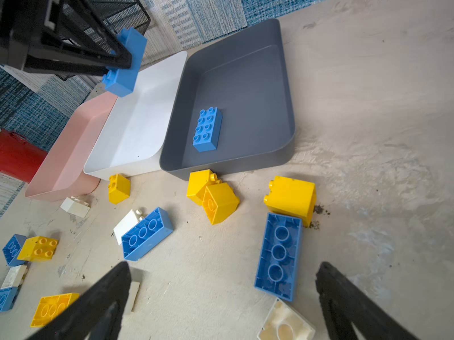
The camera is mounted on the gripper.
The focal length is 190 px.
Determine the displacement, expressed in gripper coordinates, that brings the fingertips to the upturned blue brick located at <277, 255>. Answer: right by 5.1 centimeters, down by 6.1 centimeters, forward by 6.2 centimeters
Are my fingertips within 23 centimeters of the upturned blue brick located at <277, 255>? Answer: yes
